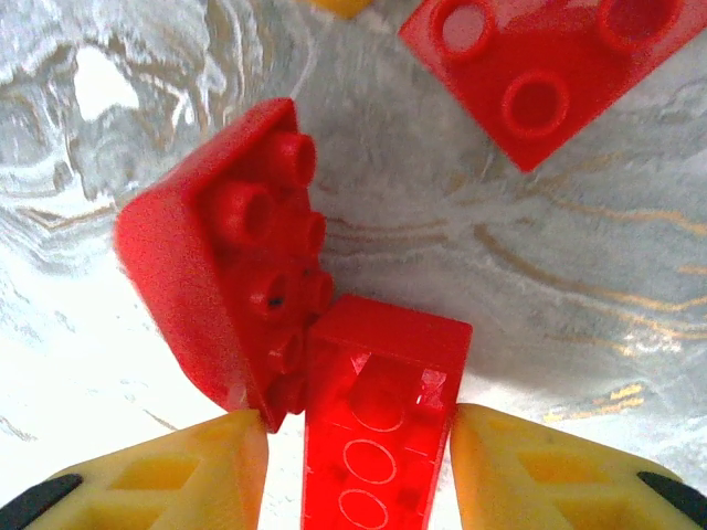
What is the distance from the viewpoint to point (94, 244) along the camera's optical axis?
136 millimetres

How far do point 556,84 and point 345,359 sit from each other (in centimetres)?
6.2

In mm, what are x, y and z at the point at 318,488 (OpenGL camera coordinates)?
(-9, -54, -104)

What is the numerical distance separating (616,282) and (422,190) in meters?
0.045

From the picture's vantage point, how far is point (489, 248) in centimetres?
9.5

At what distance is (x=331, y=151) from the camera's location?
10.0 cm

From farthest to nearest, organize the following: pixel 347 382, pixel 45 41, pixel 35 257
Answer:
pixel 35 257
pixel 45 41
pixel 347 382

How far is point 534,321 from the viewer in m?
0.097

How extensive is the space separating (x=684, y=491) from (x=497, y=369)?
4.7 centimetres

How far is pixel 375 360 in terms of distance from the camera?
0.289ft

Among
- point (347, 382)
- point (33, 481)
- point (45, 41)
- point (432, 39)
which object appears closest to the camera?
point (432, 39)

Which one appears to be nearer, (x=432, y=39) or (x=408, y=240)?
(x=432, y=39)

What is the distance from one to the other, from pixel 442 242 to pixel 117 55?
0.313ft

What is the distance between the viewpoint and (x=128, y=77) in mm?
111

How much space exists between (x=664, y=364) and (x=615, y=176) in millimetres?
42

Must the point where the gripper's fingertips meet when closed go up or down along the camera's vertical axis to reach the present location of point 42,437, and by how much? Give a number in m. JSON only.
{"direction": "down", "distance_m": 0.041}

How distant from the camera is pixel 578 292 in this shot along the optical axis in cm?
9.2

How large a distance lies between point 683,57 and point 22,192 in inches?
7.01

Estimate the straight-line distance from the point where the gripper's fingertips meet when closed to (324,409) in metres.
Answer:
0.009

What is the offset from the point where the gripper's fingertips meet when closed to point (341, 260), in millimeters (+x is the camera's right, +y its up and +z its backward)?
(-4, 37, -15)

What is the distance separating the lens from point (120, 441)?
16.8 centimetres

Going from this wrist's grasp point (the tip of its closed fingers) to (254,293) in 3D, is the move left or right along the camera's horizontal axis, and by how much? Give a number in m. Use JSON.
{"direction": "left", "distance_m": 0.018}

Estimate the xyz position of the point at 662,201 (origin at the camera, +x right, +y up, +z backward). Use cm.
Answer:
(5.8, 1.2, -8.1)

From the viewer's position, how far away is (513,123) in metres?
0.065

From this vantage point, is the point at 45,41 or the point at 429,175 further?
the point at 45,41

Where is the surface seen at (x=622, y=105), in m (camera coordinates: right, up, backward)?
(0.049, 0.029, -0.078)

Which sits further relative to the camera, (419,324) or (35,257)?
(35,257)
